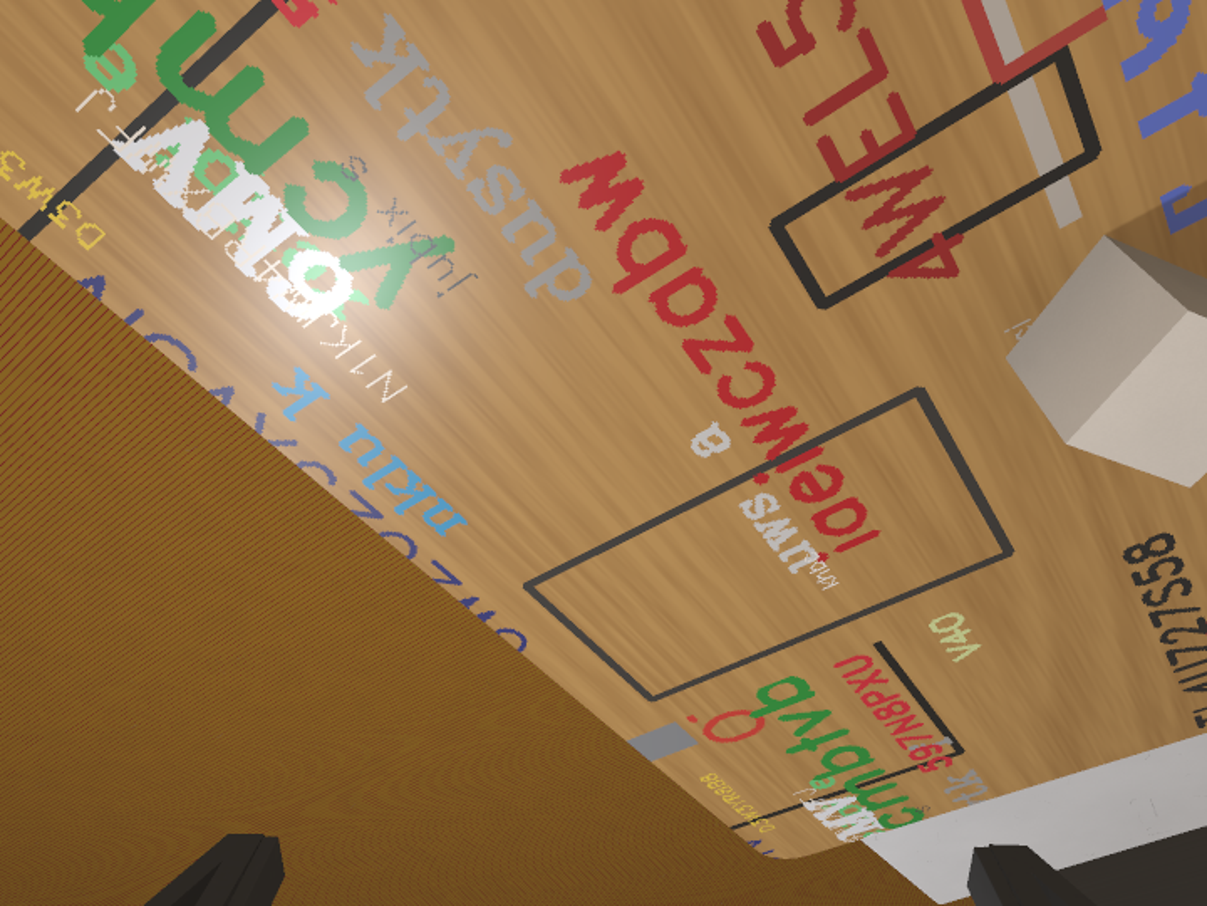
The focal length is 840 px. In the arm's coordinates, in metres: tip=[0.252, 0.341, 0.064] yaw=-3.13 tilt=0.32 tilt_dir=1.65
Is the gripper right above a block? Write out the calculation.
Block: pixel (1124, 361)
Going straight down, the gripper lands at: (611, 259)
Gap right in the picture ≈ 0.117 m
Gap up in the picture ≈ -0.010 m
Picture right, in the arm's axes = (cos(yaw), sin(yaw)) = (cos(-3.13), sin(-3.13)) = (-1.000, -0.012)
Picture up, in the arm's axes = (-sin(yaw), cos(yaw)) = (0.012, -1.000)
Move = gap right × picture right + gap up × picture up = 0.117 × (-1.000, -0.012) + (-0.010) × (0.012, -1.000) = (-0.117, 0.009) m
Goal = tip + move = (0.252, 0.341) + (-0.117, 0.009) = (0.135, 0.350) m
Distance to move = √((-0.117)² + 0.009²) = 0.117 m
Lined up (within 0.02 m)? 0.117 ≥ 0.02, so no
